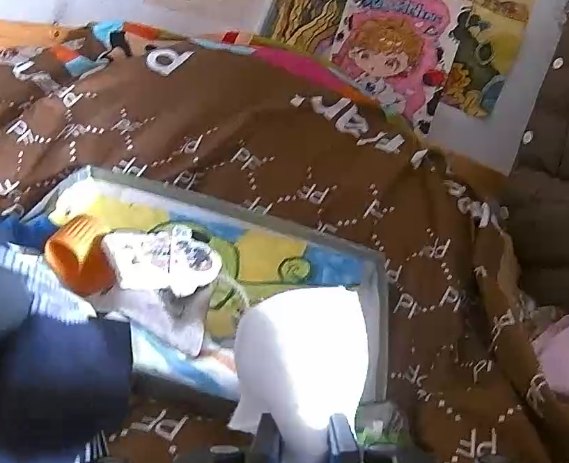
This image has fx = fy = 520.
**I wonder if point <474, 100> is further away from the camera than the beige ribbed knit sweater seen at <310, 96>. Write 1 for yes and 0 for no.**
not visible

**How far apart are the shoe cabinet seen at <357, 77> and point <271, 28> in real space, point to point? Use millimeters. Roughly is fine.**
not in frame

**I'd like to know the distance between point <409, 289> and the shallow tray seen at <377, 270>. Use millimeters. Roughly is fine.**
approximately 41 millimeters

